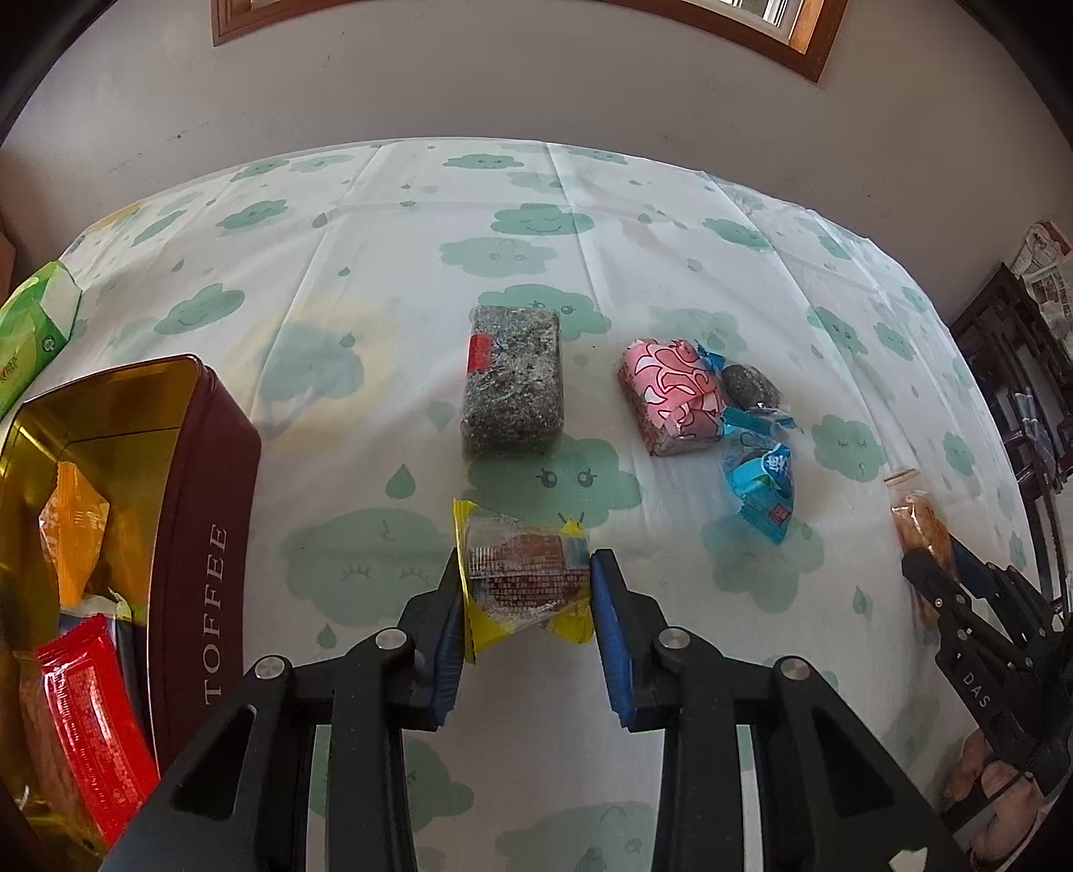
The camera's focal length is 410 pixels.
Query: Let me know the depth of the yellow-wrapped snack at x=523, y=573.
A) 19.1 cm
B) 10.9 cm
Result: B
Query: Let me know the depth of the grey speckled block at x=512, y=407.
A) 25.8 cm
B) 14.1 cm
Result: B
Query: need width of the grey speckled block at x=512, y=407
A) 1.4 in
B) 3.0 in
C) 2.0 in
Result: A
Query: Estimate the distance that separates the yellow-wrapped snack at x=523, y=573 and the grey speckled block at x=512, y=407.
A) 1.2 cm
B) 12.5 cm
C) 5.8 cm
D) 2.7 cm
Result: C
